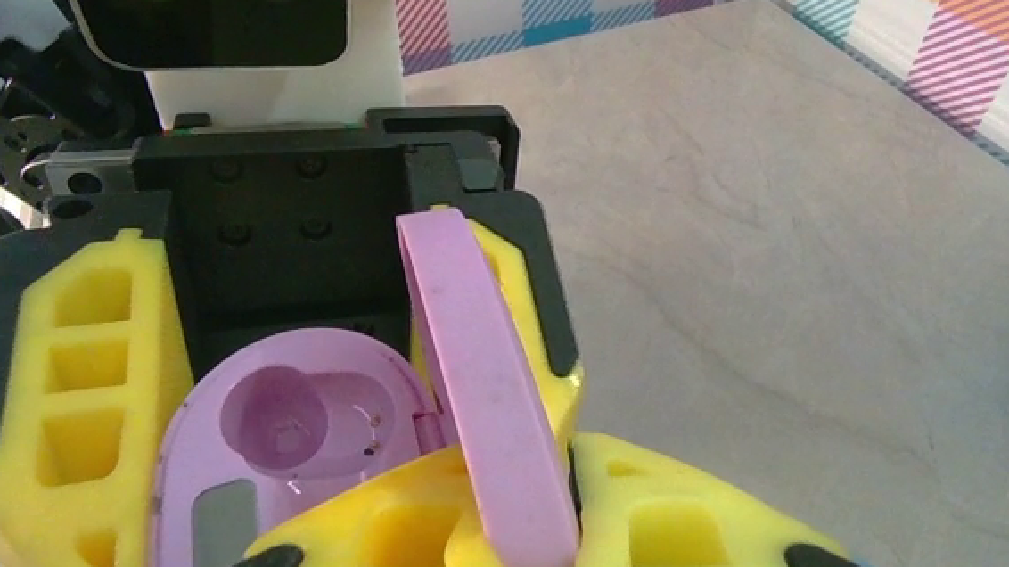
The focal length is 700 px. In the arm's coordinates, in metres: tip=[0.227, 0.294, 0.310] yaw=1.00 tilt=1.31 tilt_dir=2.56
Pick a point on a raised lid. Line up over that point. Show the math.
Raised lid: pixel (476, 366)
Spot straight below the gripper: (543, 471)
Offset right in the image ≈ -0.007 m
Offset up in the image ≈ -0.004 m
Image right, in the arm's axes = (cos(yaw), sin(yaw)) = (cos(1.00), sin(1.00)) = (0.540, 0.841)
Image up, in the arm's axes = (-sin(yaw), cos(yaw)) = (-0.841, 0.540)
Move = offset right · image right + offset up · image up = -0.007 · (0.540, 0.841) + (-0.004) · (-0.841, 0.540) = (0.000, -0.008) m
Target = tip + move = (0.227, 0.294) + (0.000, -0.008) = (0.227, 0.286) m
Distance to move = √(0.000² + (-0.008)²) = 0.008 m
Lined up before the move (within 0.02 m)? 0.008 < 0.02, so yes
